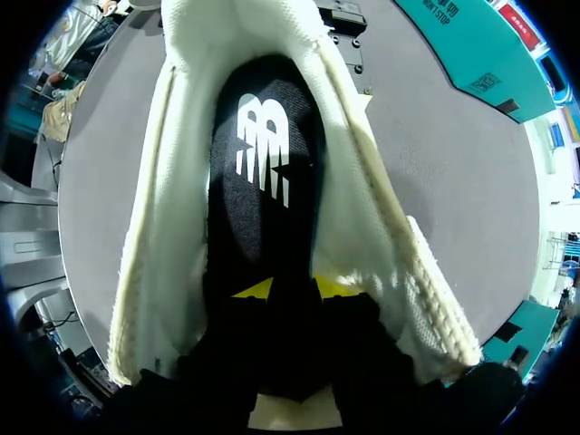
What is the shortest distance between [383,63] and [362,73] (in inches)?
3.92

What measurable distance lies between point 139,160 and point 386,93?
23.6 cm

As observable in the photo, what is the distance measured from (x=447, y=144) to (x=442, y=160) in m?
0.02

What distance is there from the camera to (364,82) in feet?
0.28

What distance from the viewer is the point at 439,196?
0.442ft

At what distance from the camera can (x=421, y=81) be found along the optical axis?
0.455ft

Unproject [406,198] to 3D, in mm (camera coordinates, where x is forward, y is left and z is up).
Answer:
(134, -89, 8)

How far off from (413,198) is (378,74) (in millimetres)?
121

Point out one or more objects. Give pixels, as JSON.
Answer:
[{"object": "black insole", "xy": [262, 172]}]

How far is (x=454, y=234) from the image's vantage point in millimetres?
134

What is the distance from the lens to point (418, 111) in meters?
0.14

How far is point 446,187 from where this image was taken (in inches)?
5.32

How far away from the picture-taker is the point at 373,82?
137mm

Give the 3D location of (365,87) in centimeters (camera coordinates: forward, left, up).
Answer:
(8.7, -4.0, 6.8)

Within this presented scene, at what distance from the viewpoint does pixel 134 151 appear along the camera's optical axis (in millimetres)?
132
